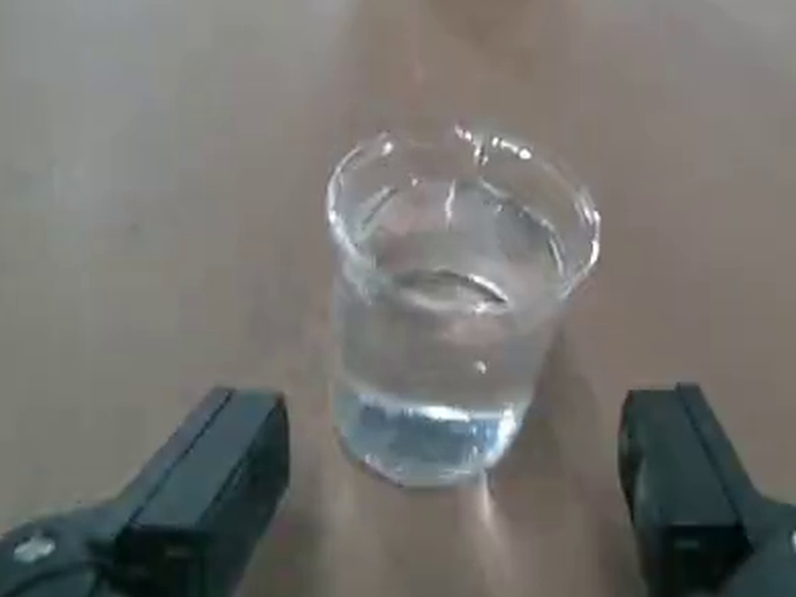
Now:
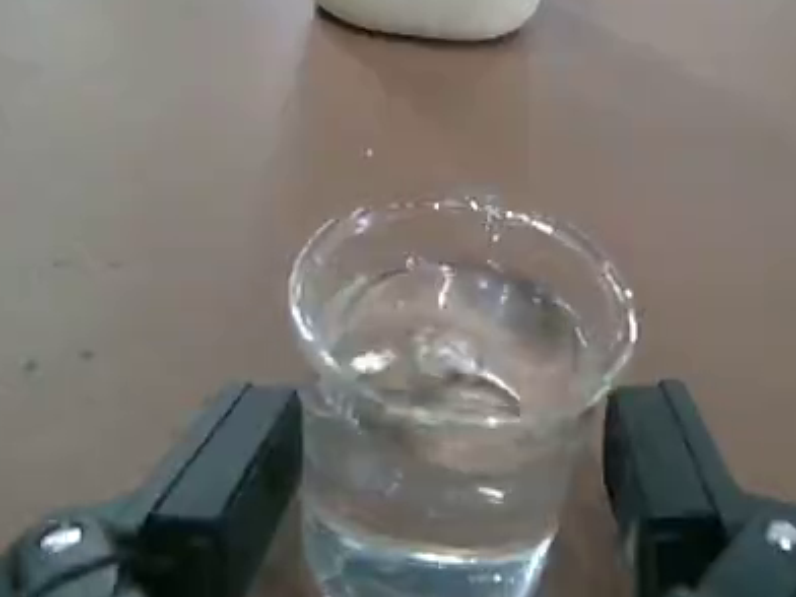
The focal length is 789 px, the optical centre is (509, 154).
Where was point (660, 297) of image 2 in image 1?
[662, 221]
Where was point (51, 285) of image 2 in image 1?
[147, 166]
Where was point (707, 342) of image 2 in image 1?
[697, 263]
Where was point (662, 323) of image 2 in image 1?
[660, 244]
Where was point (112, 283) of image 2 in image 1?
[196, 169]
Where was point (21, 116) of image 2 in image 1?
[116, 16]
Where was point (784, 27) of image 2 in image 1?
out of view
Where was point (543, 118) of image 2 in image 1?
[577, 50]
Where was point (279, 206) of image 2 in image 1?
[336, 113]
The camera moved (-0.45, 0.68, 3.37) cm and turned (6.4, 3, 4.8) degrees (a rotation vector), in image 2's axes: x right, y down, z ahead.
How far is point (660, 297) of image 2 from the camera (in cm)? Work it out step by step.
Same point in image 1: (662, 221)
Lens distortion: small
Corrected for the turn = (662, 221) rotated by (-6.4, -3, -4.8) degrees = (630, 298)
Shift in x = 630 - 660 = -30 px
Pixels from centre = 630 - 509 = 121 px
Depth = (focal length * move right - pixels from centre * move ahead) / shift = (789 * (-0.45) - 121 * 3.37) / (-30) = (-355.05 - 407.77) / (-30) = -762.82 / (-30) = 25.4 cm
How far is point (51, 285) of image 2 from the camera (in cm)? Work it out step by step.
Same point in image 1: (147, 166)
Lens distortion: small
Corrected for the turn = (147, 166) rotated by (-6.4, -3, -4.8) degrees = (98, 289)
Shift in x = 98 - 51 = 47 px
Pixels from centre = 98 - 509 = -411 px
Depth = (focal length * move right - pixels from centre * move ahead) / shift = (789 * (-0.45) - (-411) * 3.37) / 47 = (-355.05 - (-1385.07)) / 47 = 1030.02 / 47 = 21.9 cm
